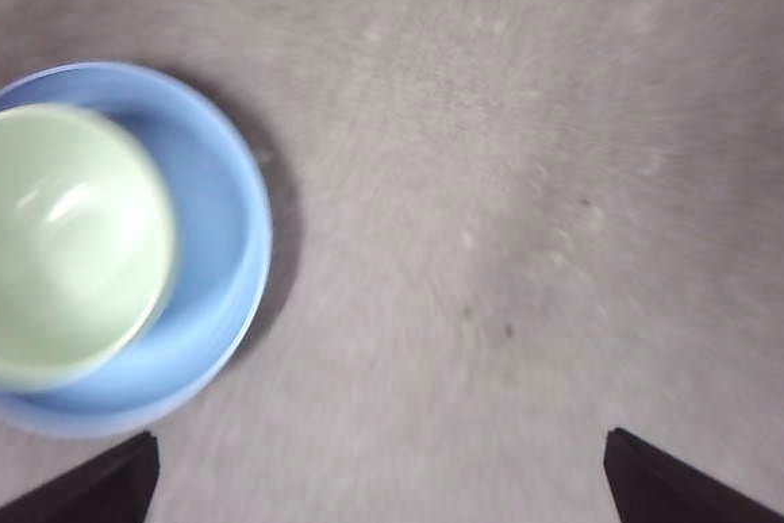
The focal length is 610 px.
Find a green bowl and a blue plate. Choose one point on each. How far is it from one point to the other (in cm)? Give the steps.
Green bowl: at (60, 225), depth ≈ 34.4 cm
Blue plate: at (203, 157), depth ≈ 34.5 cm
Difference across the image ≈ 8.9 cm
Depth difference = 34.5 - 34.4 = 0.1 cm
Distance = sqrt(difference across the image^2 + depth difference^2) = sqrt(8.9^2 + 0.1^2) = 8.9 cm
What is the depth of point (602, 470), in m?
0.324
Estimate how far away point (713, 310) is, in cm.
32.3
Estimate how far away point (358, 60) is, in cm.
34.7
